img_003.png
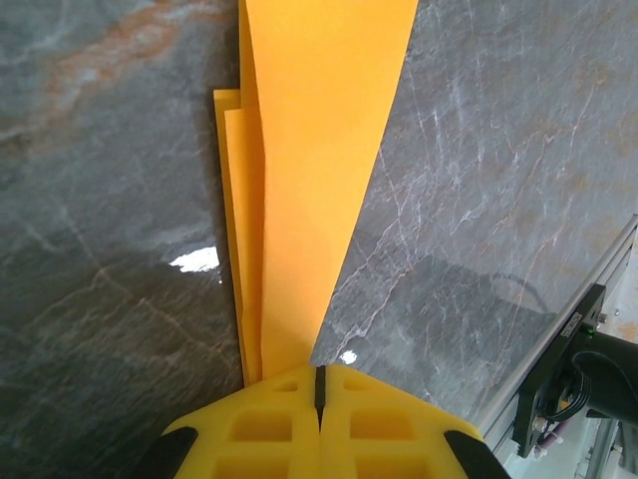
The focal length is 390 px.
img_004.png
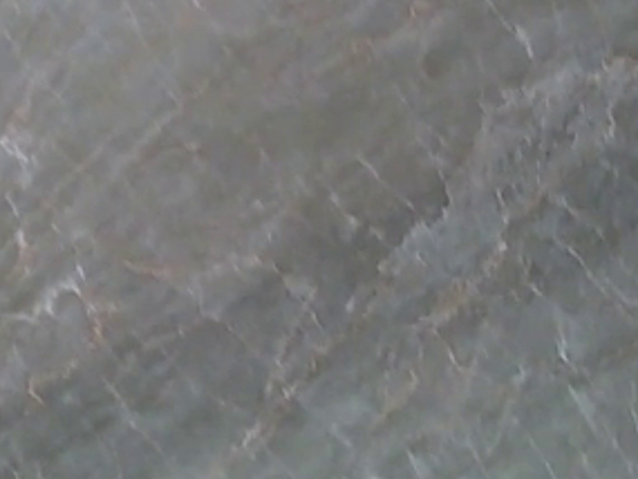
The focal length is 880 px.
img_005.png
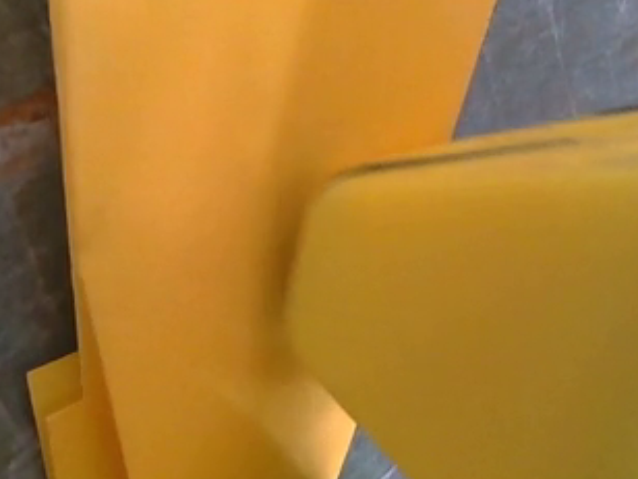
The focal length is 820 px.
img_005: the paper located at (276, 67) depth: 68 mm
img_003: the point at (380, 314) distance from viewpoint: 116 mm
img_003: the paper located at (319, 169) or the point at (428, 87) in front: The paper located at (319, 169)
